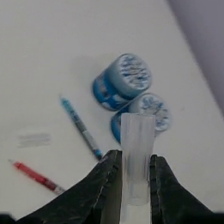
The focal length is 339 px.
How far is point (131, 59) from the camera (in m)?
0.504
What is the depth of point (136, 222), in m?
0.476
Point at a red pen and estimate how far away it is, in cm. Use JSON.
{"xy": [35, 175], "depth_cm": 40.3}
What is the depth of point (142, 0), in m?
0.722
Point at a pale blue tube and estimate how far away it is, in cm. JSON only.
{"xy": [136, 141], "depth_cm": 15.0}
